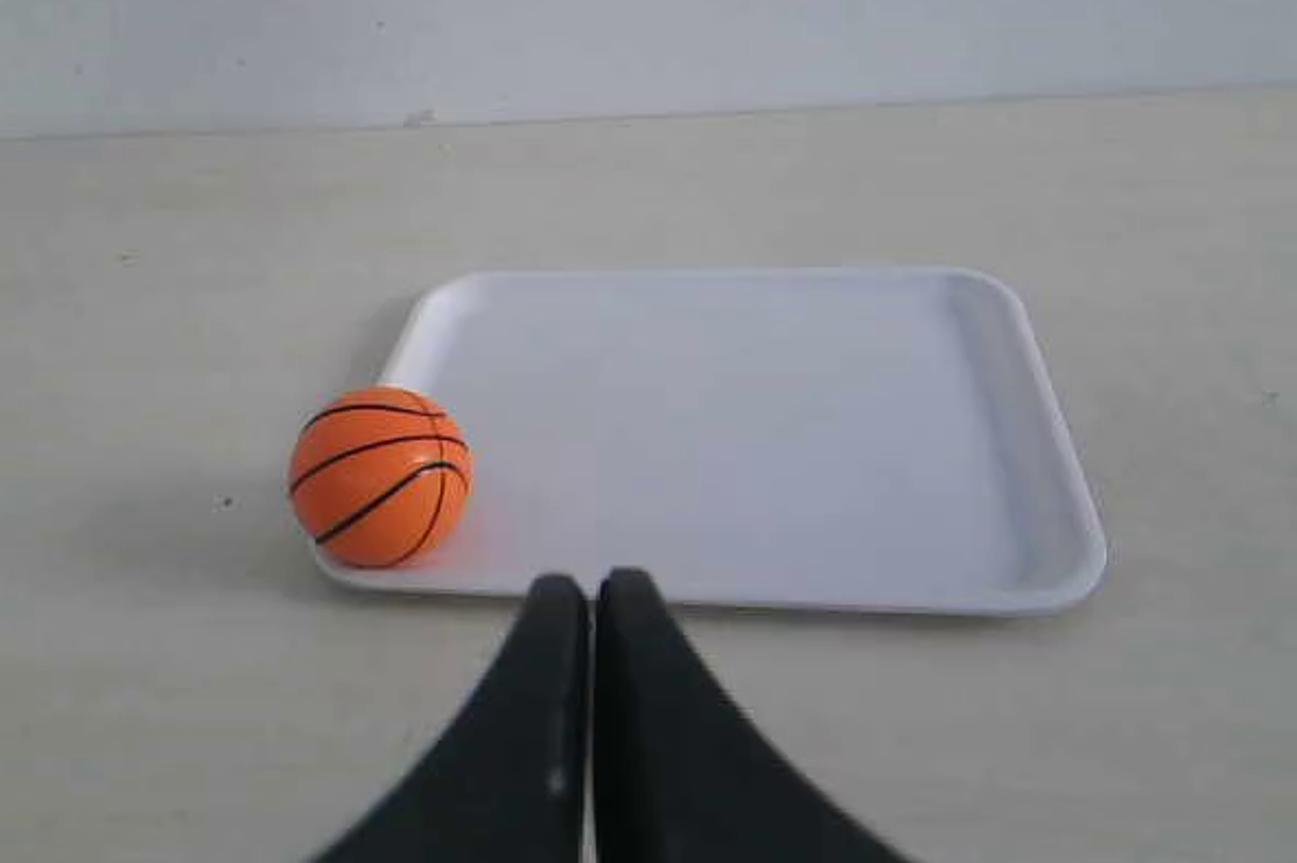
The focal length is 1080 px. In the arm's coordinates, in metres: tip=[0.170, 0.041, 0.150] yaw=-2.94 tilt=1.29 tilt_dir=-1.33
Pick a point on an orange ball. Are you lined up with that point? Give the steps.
Orange ball: pixel (380, 476)
Spot straight below the gripper: below the picture
Gap right in the picture ≈ -0.079 m
Gap up in the picture ≈ 0.173 m
Picture right, in the arm's axes = (cos(yaw), sin(yaw)) = (cos(-2.94), sin(-2.94)) = (-0.980, -0.200)
Picture up, in the arm's axes = (-sin(yaw), cos(yaw)) = (0.200, -0.980)
Move = gap right · picture right + gap up · picture up = -0.079 · (-0.980, -0.200) + 0.173 · (0.200, -0.980) = (0.112, -0.154) m
Goal = tip + move = (0.170, 0.041) + (0.112, -0.154) = (0.282, -0.113) m
Length of the move = √(0.112² + (-0.154)²) = 0.190 m
Lined up (within 0.02 m)? 0.190 ≥ 0.02, so no
